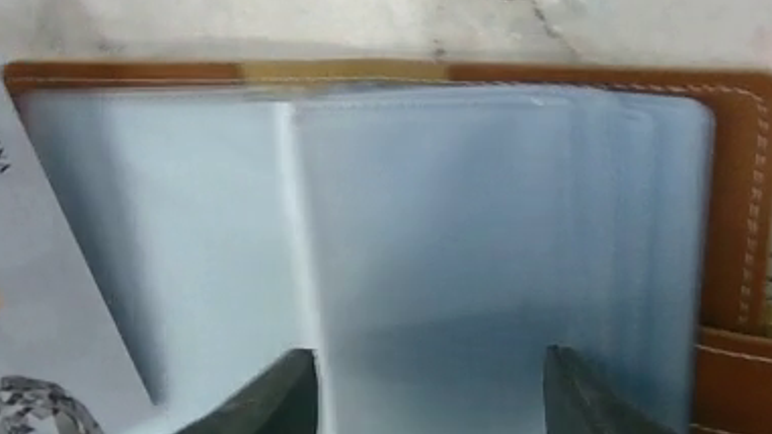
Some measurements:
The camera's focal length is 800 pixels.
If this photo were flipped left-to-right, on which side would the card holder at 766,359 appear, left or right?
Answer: left
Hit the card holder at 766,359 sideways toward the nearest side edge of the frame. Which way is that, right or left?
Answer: right
